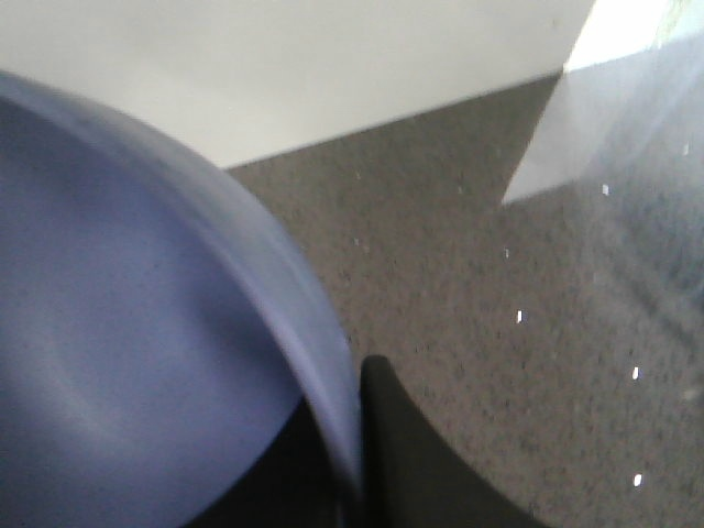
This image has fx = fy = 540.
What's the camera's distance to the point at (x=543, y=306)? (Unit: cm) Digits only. 42.1
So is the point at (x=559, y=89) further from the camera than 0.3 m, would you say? Yes
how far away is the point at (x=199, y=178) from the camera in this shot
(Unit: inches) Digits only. 3.8
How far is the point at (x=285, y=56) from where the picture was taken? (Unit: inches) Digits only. 16.9
